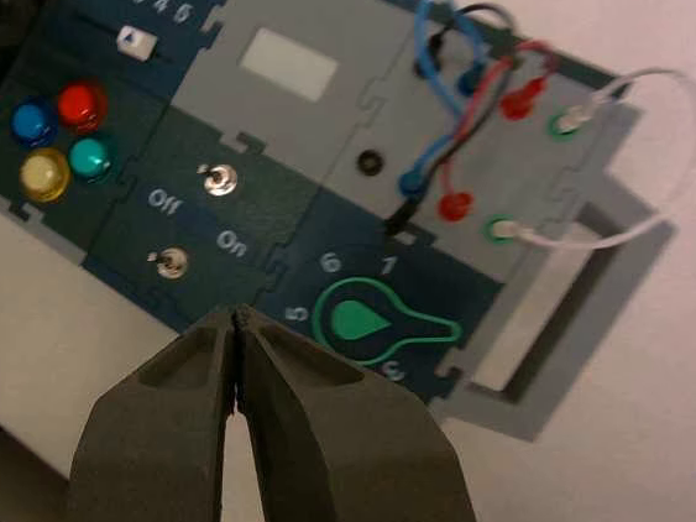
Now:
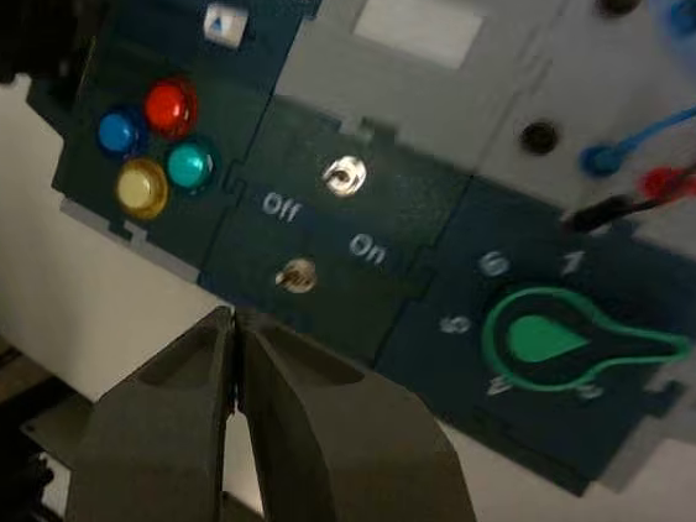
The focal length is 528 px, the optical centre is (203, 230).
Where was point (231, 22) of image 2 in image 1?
[142, 39]
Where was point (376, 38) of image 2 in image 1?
[257, 71]
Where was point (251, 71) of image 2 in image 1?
[154, 84]
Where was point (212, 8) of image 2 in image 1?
[126, 26]
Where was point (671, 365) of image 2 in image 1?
[453, 355]
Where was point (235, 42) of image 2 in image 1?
[143, 55]
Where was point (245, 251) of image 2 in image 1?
[129, 238]
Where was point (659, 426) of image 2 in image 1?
[443, 405]
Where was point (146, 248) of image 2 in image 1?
[40, 229]
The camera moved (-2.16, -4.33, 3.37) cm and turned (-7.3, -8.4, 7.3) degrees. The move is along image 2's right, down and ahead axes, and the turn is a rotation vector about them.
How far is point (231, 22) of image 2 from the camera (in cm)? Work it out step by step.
Match in image 1: (142, 39)
Lens distortion: small
With the camera's turn undone = (142, 39) rotated by (7.3, 8.4, -7.3) degrees = (189, -34)
Parallax in y = -34 - 22 = -56 px
Pixels from centre = -34 - 230 = -264 px
Depth = (focal length × move down - pixels from centre × move ahead) / parallax = (528 × (-4.33) - (-264) × 3.37) / (-56) = (-2286.24 - (-889.68)) / (-56) = -1396.56 / (-56) = 24.9 cm
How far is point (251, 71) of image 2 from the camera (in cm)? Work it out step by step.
Match in image 1: (154, 84)
Lens distortion: small
With the camera's turn undone = (154, 84) rotated by (7.3, 8.4, -7.3) degrees = (208, 12)
Parallax in y = 12 - 71 = -59 px
Pixels from centre = 12 - 230 = -218 px
Depth = (focal length × move down - pixels from centre × move ahead) / parallax = (528 × (-4.33) - (-218) × 3.37) / (-59) = (-2286.24 - (-734.66)) / (-59) = -1551.58 / (-59) = 26.3 cm
